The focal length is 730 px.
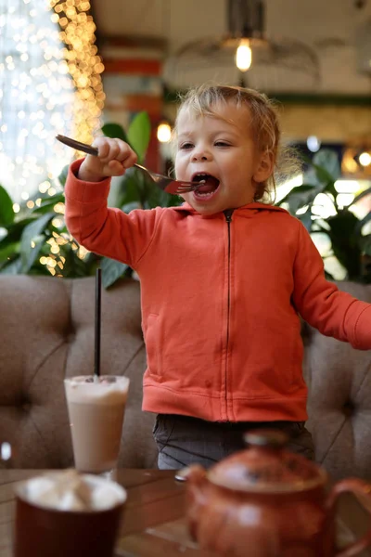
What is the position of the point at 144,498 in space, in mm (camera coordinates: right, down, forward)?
(-60, 322, 1062)

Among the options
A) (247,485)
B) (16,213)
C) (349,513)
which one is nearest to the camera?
(247,485)

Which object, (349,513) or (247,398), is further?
(247,398)

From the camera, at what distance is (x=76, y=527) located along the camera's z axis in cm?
72

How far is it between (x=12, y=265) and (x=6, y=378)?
419mm

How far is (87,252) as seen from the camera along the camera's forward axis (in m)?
2.32

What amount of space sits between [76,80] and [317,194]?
422 cm

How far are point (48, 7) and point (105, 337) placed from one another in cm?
282

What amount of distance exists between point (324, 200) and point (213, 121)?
0.80 metres

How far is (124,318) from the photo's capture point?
2016mm

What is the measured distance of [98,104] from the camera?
25.5 feet

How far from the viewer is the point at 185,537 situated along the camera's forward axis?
0.89 m

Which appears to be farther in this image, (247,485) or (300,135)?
(300,135)

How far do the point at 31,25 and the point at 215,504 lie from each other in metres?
3.63

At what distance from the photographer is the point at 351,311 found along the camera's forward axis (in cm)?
149

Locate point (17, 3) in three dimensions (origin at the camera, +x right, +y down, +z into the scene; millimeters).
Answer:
(-827, -1351, 3564)

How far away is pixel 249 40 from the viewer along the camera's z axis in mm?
4824

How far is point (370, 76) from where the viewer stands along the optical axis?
31.5 feet

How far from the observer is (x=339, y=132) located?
41.0 ft

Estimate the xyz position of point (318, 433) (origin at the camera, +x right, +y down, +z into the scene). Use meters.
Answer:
(0.36, 0.42, 1.96)

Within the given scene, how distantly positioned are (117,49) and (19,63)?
589cm

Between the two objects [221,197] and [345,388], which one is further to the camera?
[345,388]

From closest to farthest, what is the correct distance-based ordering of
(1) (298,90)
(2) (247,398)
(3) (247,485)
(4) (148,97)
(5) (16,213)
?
(3) (247,485) < (2) (247,398) < (5) (16,213) < (4) (148,97) < (1) (298,90)
